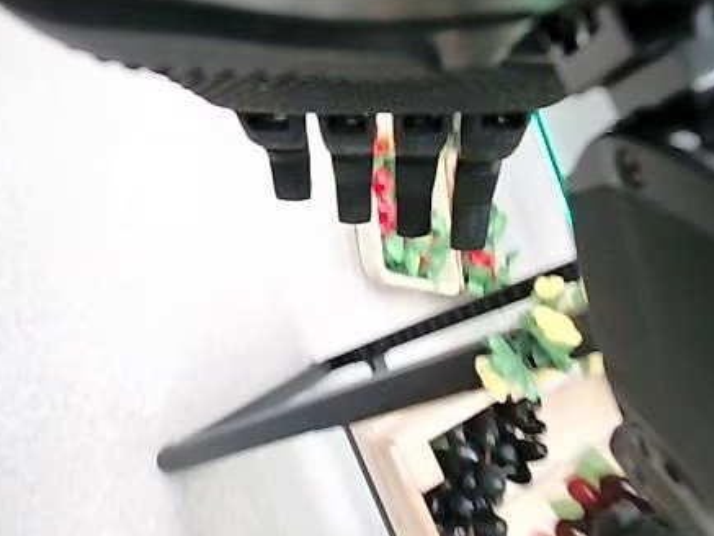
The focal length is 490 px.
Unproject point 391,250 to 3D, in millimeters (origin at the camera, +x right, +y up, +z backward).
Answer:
(76, 39, -1093)

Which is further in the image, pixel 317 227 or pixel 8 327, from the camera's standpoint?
pixel 317 227

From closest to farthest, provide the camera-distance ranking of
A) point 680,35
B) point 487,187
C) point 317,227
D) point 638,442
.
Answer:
point 680,35 < point 638,442 < point 487,187 < point 317,227

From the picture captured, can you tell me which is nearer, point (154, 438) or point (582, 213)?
point (582, 213)

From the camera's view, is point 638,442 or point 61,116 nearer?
point 638,442

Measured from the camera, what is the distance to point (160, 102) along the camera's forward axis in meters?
0.825

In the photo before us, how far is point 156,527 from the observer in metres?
0.583

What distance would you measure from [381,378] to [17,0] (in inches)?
15.71

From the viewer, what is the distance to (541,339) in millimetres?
317

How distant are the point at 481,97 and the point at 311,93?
2.8 cm

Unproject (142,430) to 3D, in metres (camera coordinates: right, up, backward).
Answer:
(-0.258, -0.196, -0.612)

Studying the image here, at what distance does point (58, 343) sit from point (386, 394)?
39.6cm

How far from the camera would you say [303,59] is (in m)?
0.066

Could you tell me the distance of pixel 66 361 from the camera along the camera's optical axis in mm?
579

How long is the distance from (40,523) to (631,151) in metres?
0.624

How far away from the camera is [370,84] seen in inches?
3.09

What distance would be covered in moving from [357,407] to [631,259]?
1.330 feet

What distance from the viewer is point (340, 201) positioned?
0.159 metres

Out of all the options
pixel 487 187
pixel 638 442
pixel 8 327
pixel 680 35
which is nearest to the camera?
pixel 680 35

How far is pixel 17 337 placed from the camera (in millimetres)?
551

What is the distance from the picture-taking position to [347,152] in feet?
0.449

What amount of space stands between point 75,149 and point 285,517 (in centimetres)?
58.5

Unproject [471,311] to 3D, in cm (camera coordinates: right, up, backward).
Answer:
(16.1, -6.0, -68.9)
